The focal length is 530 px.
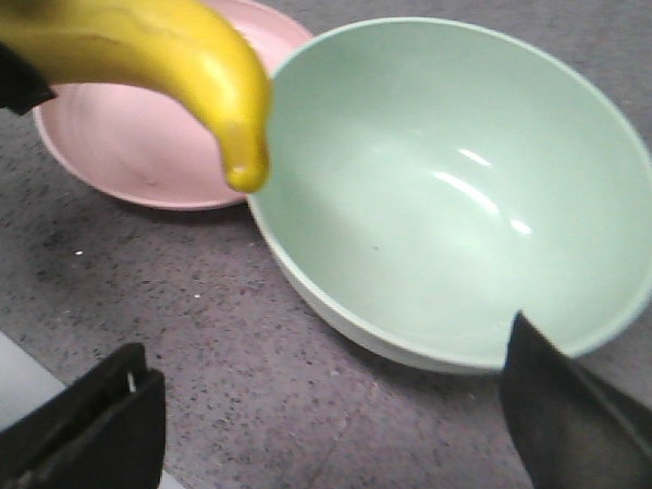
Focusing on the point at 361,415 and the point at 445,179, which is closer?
the point at 361,415

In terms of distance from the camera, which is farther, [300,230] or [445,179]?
[445,179]

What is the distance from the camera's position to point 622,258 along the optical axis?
0.844 ft

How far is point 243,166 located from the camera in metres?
0.186

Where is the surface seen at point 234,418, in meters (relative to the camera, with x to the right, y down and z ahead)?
(-0.047, 0.090, 0.280)

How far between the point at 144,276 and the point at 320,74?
15.4cm

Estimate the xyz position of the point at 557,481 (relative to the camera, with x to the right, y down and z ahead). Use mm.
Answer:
(40, 41, 95)

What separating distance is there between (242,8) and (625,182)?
29.0cm

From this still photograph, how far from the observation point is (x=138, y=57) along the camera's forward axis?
0.203m

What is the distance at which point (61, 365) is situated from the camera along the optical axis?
0.283 m

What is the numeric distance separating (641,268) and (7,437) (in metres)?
0.245

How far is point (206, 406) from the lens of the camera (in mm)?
281

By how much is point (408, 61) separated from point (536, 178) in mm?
103

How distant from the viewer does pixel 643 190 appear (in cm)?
26.1

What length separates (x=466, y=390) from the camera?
29.8 cm

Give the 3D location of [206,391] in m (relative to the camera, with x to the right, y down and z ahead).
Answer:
(-0.063, 0.077, 0.285)

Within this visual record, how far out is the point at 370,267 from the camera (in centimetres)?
31.9

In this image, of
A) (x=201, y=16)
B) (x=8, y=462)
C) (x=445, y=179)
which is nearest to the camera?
(x=8, y=462)

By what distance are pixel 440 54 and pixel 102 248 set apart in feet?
0.752

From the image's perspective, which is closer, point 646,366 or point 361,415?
point 361,415

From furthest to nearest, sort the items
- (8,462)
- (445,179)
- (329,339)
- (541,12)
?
(541,12), (445,179), (329,339), (8,462)

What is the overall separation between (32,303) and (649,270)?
308mm

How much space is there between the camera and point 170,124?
14.37 inches
